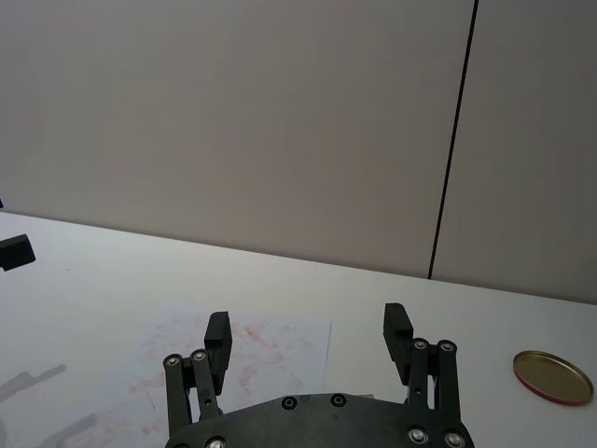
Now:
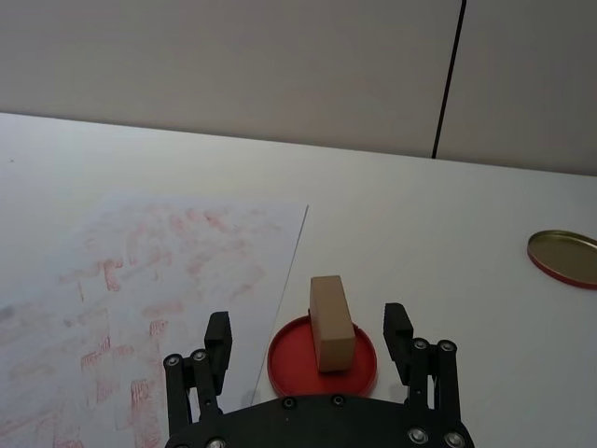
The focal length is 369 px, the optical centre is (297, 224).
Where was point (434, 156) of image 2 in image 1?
[429, 277]
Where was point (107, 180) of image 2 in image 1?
[157, 292]
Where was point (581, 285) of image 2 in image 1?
[559, 401]
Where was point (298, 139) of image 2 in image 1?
[316, 258]
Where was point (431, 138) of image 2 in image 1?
[428, 263]
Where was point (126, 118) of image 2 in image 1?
[166, 231]
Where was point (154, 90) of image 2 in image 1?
[195, 211]
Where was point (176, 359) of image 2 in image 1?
on the gripper
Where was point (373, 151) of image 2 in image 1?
[380, 271]
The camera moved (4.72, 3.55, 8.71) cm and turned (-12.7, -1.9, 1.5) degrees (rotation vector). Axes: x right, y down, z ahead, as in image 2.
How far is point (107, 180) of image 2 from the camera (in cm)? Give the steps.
Same point in image 1: (157, 292)
Lens distortion: small
With the camera's turn undone = (157, 292) rotated by (12.7, 1.9, -1.5) degrees = (174, 213)
Disparity in x = 174 − 107 = 67 px
Pixels from centre = 174 − 297 = -123 px
Depth = (focal length × move right − pixels from centre × move ahead) / disparity = (369 × 4.72 − (-123) × 8.71) / 67 = (1741.68 − (-1071.33)) / 67 = 2813.01 / 67 = 42.0 cm
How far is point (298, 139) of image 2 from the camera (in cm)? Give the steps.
Same point in image 1: (316, 258)
Lens distortion: small
With the camera's turn undone = (316, 258) rotated by (12.7, 1.9, -1.5) degrees = (328, 175)
Disparity in y = 175 − 139 = 36 px
Pixels from centre = 175 − 224 = -49 px
Depth = (focal length × move down − pixels from centre × move ahead) / disparity = (369 × 3.55 − (-49) × 8.71) / 36 = (1309.95 − (-426.79)) / 36 = 1736.74 / 36 = 48.2 cm
